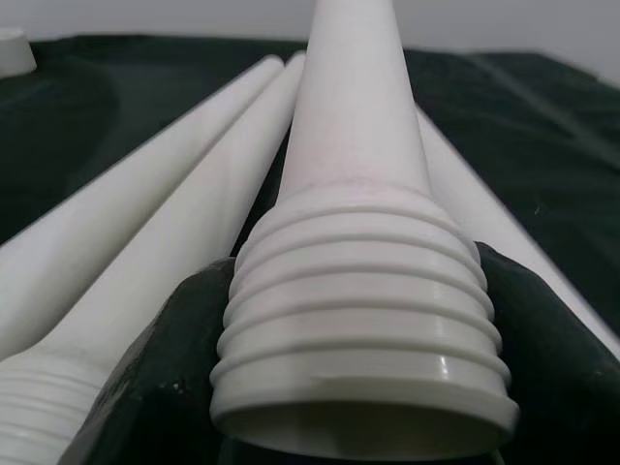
### From the camera's point of view, is the spot at pixel (x=90, y=265) or the spot at pixel (x=384, y=121) farther away? Tell me briefly.
the spot at pixel (x=90, y=265)

### Which has the larger depth value, the spot at pixel (x=400, y=96) or the spot at pixel (x=171, y=211)? Tell me briefly.
It's the spot at pixel (x=171, y=211).

### From the spot at pixel (x=400, y=96), how far is the spot at pixel (x=384, y=121) in cm? Tell me briefly.
I'd say 2.1cm.

### How far apart are the spot at pixel (x=90, y=265) and the spot at pixel (x=34, y=373) in real space, point to point in cm? Tell me briefly.
Best guess: 4.6cm.

### How far is it from the spot at pixel (x=399, y=218) over to the spot at pixel (x=475, y=429) in cm? Tell me briefly.
My estimate is 3.5cm.

### How far does the camera sit from the spot at pixel (x=475, y=429) in cm? Tell me briefly.
The spot at pixel (x=475, y=429) sits about 6.1cm away.

### In this picture, how far from the camera is the spot at pixel (x=399, y=218) in cm? Tell me briefly.
Somewhere near 6.4cm.

